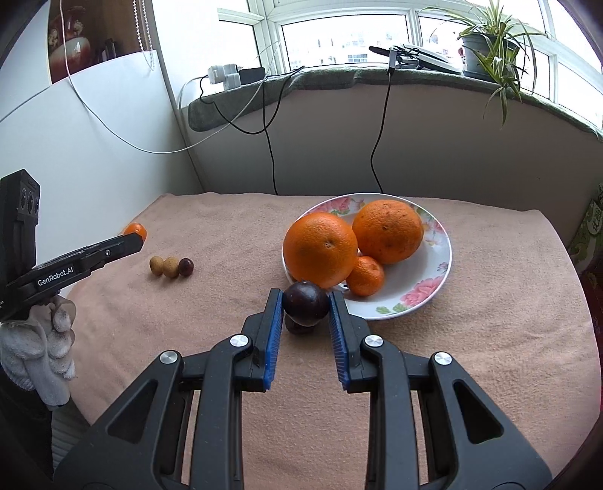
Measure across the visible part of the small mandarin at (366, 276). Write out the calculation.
True size ≈ 3.7 cm
Edges: (357, 296), (375, 260)
Size in the image = √((375 − 357)² + (296 − 260)²) = 40 px
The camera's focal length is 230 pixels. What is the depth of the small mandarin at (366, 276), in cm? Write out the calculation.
Depth = focal length × true size / size in the image = 230 × 3.7 / 40 = 21.3 cm
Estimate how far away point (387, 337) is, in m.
0.180
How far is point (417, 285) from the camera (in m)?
0.193
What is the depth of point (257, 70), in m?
0.448
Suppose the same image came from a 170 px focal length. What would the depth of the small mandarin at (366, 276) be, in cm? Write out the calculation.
Depth = focal length × true size / size in the image = 170 × 3.7 / 40 = 15.7 cm
